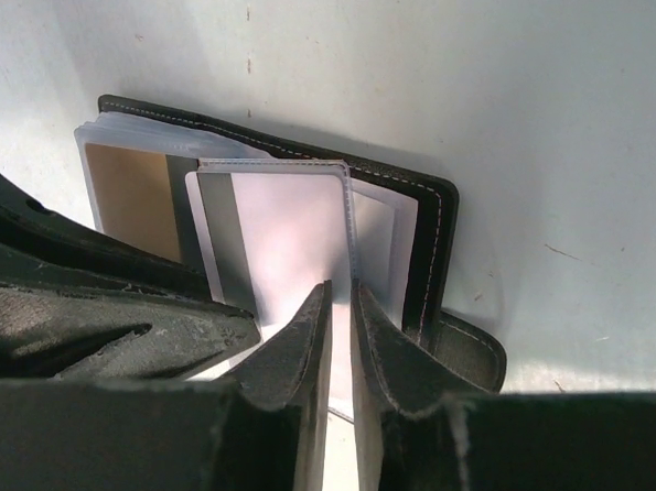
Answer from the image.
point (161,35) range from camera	17 cm
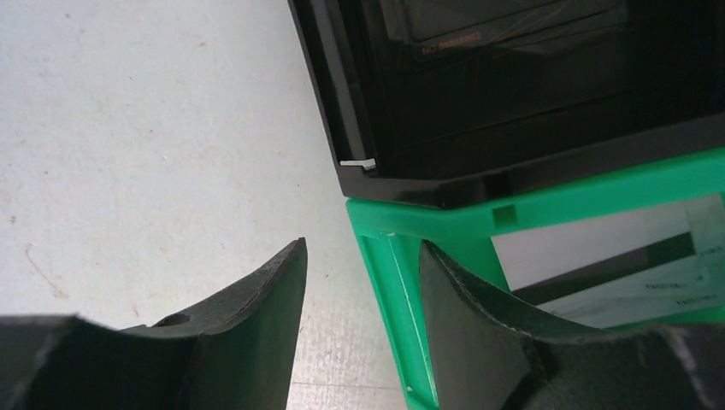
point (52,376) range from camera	3 cm
